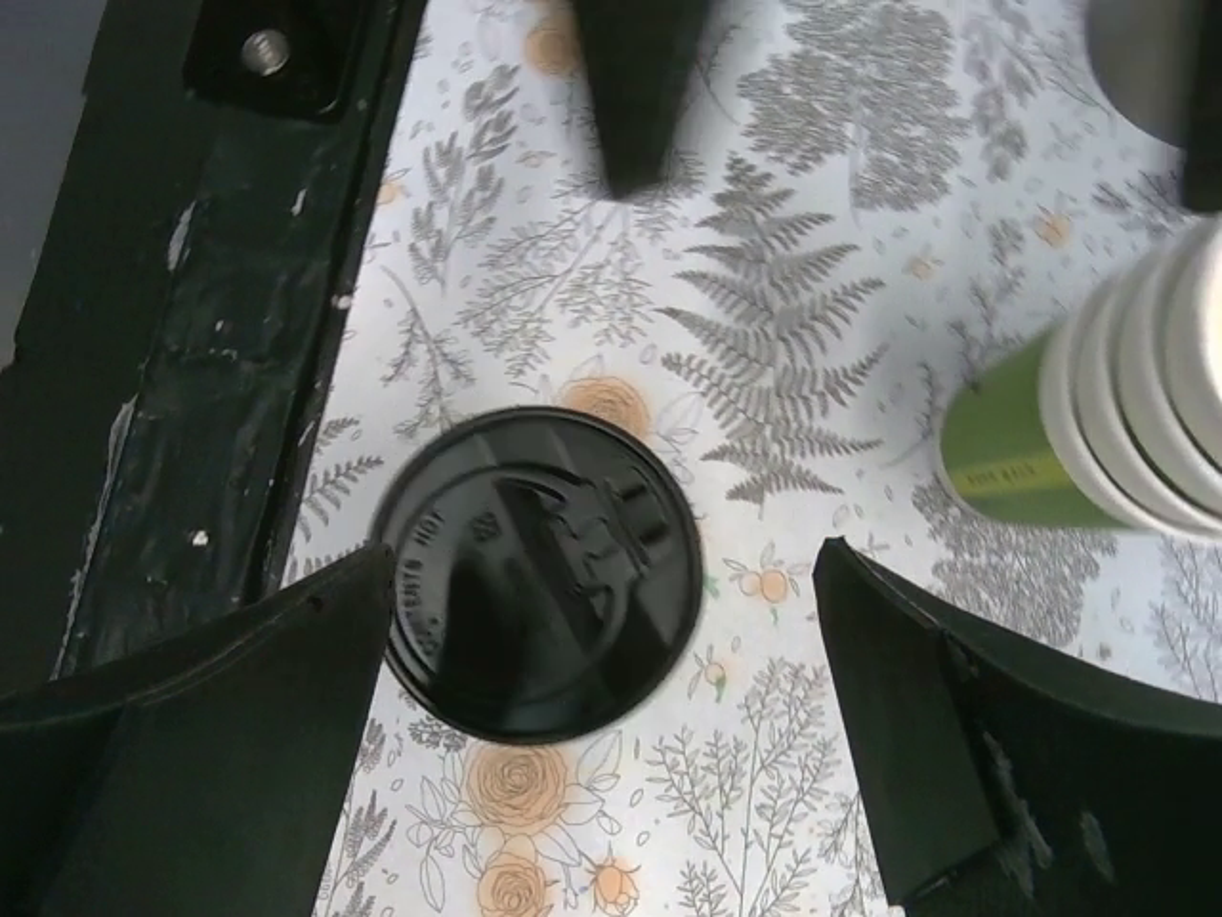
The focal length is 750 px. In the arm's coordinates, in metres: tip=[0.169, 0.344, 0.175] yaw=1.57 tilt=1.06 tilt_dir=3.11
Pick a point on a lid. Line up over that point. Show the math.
Lid: at (541, 533)
Spot straight below the gripper: (596, 573)
Offset right in the image ≈ -0.014 m
Offset up in the image ≈ 0.010 m
Image right, in the arm's axes = (cos(yaw), sin(yaw)) = (cos(1.57), sin(1.57)) = (0.001, 1.000)
Image up, in the arm's axes = (-sin(yaw), cos(yaw)) = (-1.000, 0.001)
Move = offset right × image right + offset up × image up = -0.014 × (0.001, 1.000) + 0.010 × (-1.000, 0.001) = (-0.010, -0.014) m
Target = tip + move = (0.169, 0.344) + (-0.010, -0.014) = (0.159, 0.330) m
Distance to move = √((-0.010)² + (-0.014)²) = 0.017 m
Already lined up (within 0.02 m)? 0.017 < 0.02, so yes
